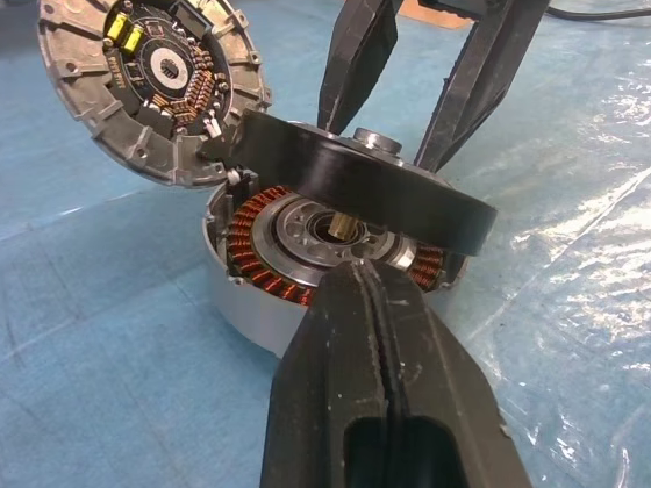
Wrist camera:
how far apart the spot at column 152, row 474 and the spot at column 184, row 481
Use centimetres. Reply in plain English.
The distance from the spot at column 152, row 474 to the spot at column 184, row 481 is 1.0 cm.
how far apart the spot at column 301, row 174 and the spot at column 6, row 354
Use centimetres. Reply in plain English.
The distance from the spot at column 301, row 174 to the spot at column 6, row 354 is 13.5 cm.
how far apart the spot at column 396, row 328 and the spot at column 171, row 403
Use centimetres. Reply in plain English.
The distance from the spot at column 396, row 328 to the spot at column 171, row 403 is 10.6 cm.
I want to know how far the spot at column 396, row 328 is from the camera. Use centimetres. Reply in plain English.
The camera sees the spot at column 396, row 328 at a depth of 7.2 cm.
What's the camera's distance to the spot at column 171, row 403 in centimetres? Reply in plain English.
The spot at column 171, row 403 appears at a camera distance of 14.8 cm.
Report the depth value at the spot at column 6, row 354. Use centimetres. Reply in plain English.
The distance from the camera to the spot at column 6, row 354 is 15.9 cm.
The spot at column 301, row 174 vs the spot at column 184, row 481: is the first one farther from the camera? Write 1 for yes and 0 for no.
0
Depth to the spot at column 526, row 92, please. Use centimetres. Reply in plain English.
Measured from the camera, the spot at column 526, row 92 is 32.8 cm away.
